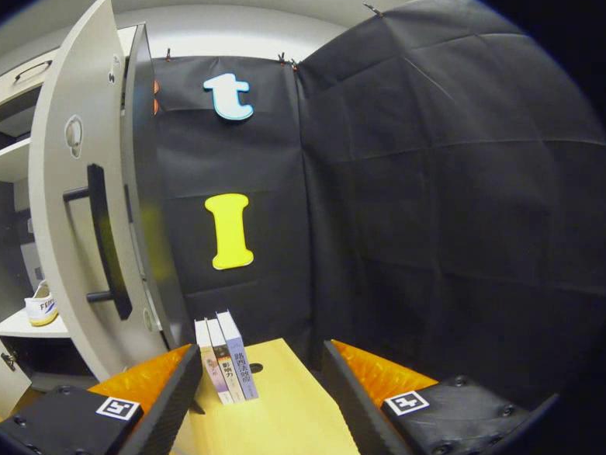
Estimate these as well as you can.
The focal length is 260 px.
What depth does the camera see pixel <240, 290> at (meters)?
0.858 meters.
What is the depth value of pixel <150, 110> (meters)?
0.497 meters.
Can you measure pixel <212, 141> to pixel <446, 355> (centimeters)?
112.6 centimeters.
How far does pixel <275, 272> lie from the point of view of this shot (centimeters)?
93.9 centimeters.
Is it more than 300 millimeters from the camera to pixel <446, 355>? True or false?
True.
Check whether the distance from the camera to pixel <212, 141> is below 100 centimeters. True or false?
True.
